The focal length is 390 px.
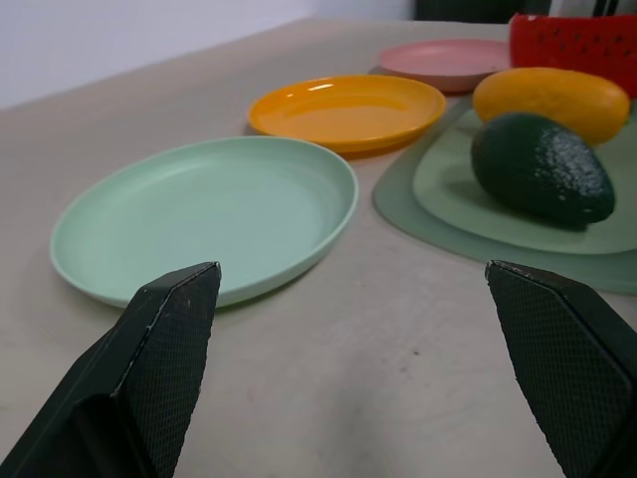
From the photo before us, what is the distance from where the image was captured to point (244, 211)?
0.276 m

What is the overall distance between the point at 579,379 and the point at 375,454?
9.7 centimetres

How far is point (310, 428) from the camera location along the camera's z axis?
0.153 m

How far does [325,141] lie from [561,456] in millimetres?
277

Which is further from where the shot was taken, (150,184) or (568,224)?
(150,184)

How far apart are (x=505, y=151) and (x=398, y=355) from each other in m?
0.128

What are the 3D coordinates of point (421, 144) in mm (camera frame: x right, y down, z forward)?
(88, -82, 337)

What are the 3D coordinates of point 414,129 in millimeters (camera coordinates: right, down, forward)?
(80, -93, 328)

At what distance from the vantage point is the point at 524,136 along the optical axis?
0.216m

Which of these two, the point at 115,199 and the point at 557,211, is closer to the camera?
the point at 557,211

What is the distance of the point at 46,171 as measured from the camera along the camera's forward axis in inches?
14.43

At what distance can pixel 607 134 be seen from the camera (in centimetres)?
28.1

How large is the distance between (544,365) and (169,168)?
30.4cm

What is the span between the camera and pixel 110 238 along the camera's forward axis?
0.842 ft

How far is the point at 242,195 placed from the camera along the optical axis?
29.2 centimetres

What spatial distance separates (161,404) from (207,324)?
28mm

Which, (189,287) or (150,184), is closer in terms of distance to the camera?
(189,287)

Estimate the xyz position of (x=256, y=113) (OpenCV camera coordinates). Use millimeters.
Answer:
(-62, -127, 391)

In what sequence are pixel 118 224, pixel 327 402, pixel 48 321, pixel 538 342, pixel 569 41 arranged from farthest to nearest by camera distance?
1. pixel 569 41
2. pixel 118 224
3. pixel 48 321
4. pixel 327 402
5. pixel 538 342

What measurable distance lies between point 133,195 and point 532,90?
0.313 metres

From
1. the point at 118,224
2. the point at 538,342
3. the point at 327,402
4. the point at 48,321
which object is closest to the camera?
the point at 538,342

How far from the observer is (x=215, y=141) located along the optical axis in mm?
327

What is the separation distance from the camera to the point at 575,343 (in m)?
0.068
